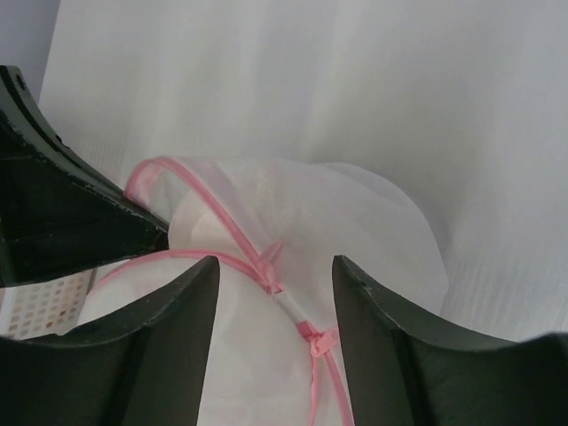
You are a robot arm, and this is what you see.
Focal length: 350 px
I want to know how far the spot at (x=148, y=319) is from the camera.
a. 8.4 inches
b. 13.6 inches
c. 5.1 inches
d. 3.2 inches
d

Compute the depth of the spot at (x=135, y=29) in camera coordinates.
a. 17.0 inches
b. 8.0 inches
a

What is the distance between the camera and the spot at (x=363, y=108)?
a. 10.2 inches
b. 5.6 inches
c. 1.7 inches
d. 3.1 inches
a

